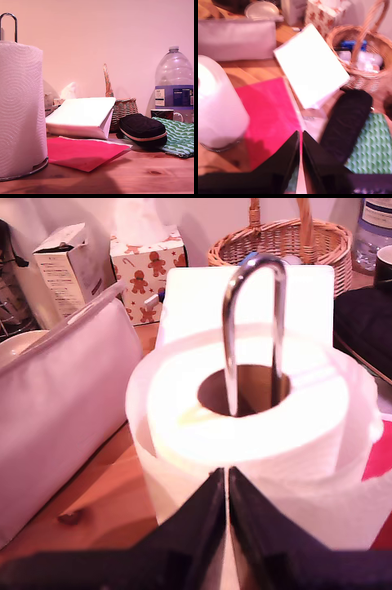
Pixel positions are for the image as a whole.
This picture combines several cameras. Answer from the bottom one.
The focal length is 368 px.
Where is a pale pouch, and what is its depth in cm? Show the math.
Location: (37, 410)
Edges: (3, 366), (93, 452)
Apparent size = √((93 − 3)² + (452 − 366)²) = 124 px
Physical size ≈ 12.9 cm
Depth = focal length × physical size / apparent size = 368 × 12.9 / 124 = 38.3 cm
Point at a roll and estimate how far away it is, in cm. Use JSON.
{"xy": [290, 435], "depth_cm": 15.0}
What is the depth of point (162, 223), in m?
0.60
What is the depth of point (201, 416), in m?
0.16
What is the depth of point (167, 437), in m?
0.16
